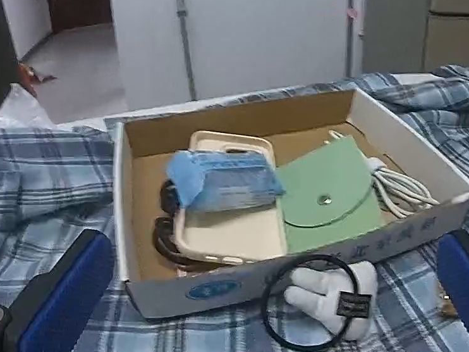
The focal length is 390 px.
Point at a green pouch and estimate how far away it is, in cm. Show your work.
Position in the image: (330, 202)
Opposite edges: (281, 208), (371, 180)
Size in the image = √((371 − 281)² + (208 − 180)²) = 94 px
Real size ≈ 6.8 cm
Distance from the camera = focal length × real size ÷ size in the image = 390 × 6.8 ÷ 94 = 28.2 cm
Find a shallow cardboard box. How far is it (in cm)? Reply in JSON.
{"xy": [295, 125], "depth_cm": 39.1}
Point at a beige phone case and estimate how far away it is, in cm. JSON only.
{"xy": [236, 236], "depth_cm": 25.4}
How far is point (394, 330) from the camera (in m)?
0.20
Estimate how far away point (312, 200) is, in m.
0.27
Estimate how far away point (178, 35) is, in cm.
135.8
